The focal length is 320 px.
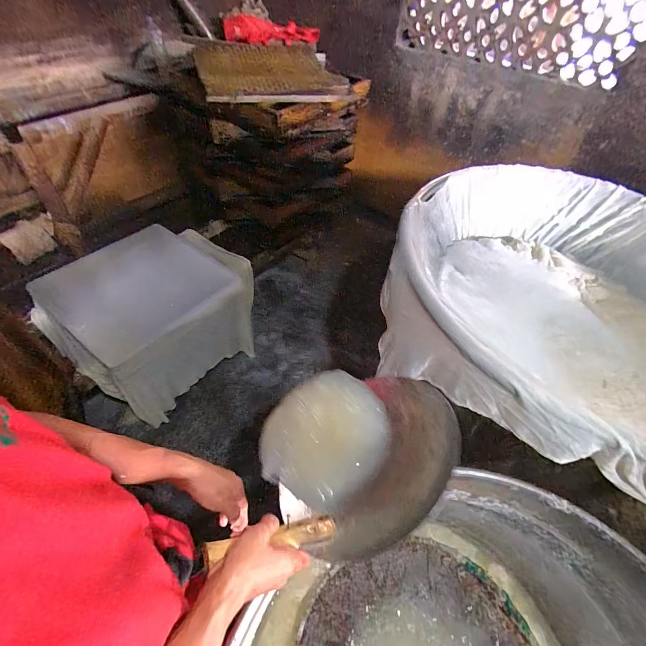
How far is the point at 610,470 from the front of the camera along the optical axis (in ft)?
1.722

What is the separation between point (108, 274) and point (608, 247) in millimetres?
1894

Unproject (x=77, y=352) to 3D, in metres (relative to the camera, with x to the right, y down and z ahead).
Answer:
(-0.868, 0.105, 1.144)

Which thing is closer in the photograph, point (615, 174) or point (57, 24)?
point (57, 24)

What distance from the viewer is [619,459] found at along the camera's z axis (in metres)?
0.510

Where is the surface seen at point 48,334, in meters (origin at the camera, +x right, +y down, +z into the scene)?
(-0.993, 0.041, 1.172)

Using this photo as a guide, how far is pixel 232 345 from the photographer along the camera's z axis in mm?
1561

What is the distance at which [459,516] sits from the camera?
0.821 m

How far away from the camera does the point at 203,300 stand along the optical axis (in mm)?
1450

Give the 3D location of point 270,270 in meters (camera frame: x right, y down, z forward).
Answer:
(-0.309, -0.309, 1.910)

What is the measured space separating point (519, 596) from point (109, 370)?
1.400 m

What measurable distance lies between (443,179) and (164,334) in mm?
1259

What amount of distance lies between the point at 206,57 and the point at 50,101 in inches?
28.60

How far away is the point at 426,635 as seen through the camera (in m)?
0.787

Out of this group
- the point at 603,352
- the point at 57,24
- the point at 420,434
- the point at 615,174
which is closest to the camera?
the point at 420,434

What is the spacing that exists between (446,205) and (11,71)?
72.10 inches

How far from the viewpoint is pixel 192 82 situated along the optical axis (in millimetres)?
1282

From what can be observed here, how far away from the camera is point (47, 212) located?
1.370 m

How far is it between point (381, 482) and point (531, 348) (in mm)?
515

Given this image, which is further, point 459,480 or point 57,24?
point 57,24

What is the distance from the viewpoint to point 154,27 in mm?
1324

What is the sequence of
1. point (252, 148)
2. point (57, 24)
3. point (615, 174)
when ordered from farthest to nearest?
1. point (615, 174)
2. point (57, 24)
3. point (252, 148)
